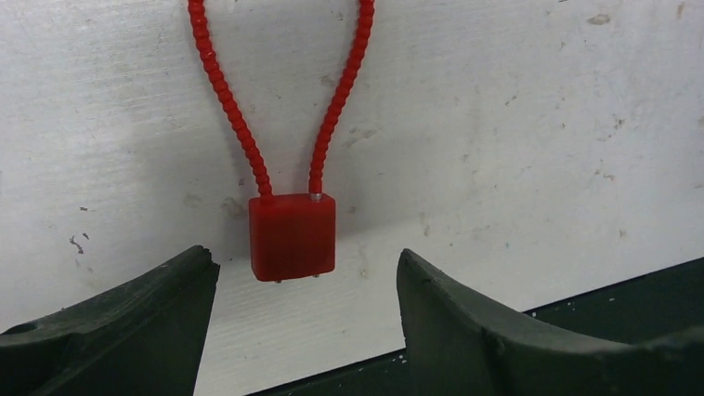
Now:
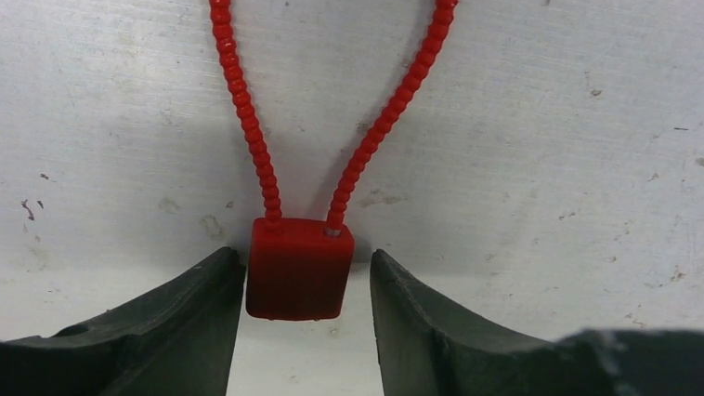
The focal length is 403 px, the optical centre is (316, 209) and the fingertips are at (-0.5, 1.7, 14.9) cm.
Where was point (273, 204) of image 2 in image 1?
[263, 179]
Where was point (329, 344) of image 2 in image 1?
[363, 286]
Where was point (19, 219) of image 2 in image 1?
[71, 257]
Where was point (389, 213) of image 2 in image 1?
[371, 145]
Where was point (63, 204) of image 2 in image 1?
[105, 230]
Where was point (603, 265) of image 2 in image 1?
[556, 134]
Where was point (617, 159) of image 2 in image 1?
[528, 40]
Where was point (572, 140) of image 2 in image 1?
[488, 36]
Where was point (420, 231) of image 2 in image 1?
[401, 154]
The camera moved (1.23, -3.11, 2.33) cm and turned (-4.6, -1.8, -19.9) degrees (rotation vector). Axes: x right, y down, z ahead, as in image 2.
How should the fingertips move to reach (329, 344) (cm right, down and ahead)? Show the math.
Match in image 1: (363, 286)
Lens distortion: small
Corrected for the turn = (363, 286) rotated by (4.6, 1.8, 19.9) degrees = (352, 267)
Parallax in y = 267 - 344 = -77 px
Pixels from centre = 267 - 209 = 58 px
Depth = (focal length * move down - pixels from centre * move ahead) / parallax = (403 * (-3.11) - 58 * 2.33) / (-77) = (-1253.33 - 135.14) / (-77) = -1388.47 / (-77) = 18.0 cm
Right of the camera = (x - centre x) * depth / focal length = (329 - 316) * 18.0 / 403 = 0.6 cm
Down from the camera = (y - centre y) * depth / focal length = (344 - 209) * 18.0 / 403 = 6.0 cm
From the fingertips = (right, down, depth) - fingertips = (0.6, 6.0, 18.0) - (-0.5, 1.7, 14.9) = (1.1, 4.3, 3.1) cm
Between the fingers? no
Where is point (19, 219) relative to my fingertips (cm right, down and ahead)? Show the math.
Match in image 1: (71, 257)
Lens distortion: small
Corrected for the turn = (71, 257) rotated by (4.6, 1.8, 19.9) degrees = (91, 142)
Parallax in y = 142 - 219 = -77 px
Pixels from centre = 142 - 209 = -67 px
Depth = (focal length * move down - pixels from centre * move ahead) / parallax = (403 * (-3.11) - (-67) * 2.33) / (-77) = (-1253.33 - (-156.11)) / (-77) = -1097.22 / (-77) = 14.2 cm
Right of the camera = (x - centre x) * depth / focal length = (19 - 316) * 14.2 / 403 = -10.5 cm
Down from the camera = (y - centre y) * depth / focal length = (219 - 209) * 14.2 / 403 = 0.4 cm
From the fingertips = (right, down, depth) - fingertips = (-10.5, 0.4, 14.2) - (-0.5, 1.7, 14.9) = (-10.0, -1.3, -0.7) cm
Between the fingers? no
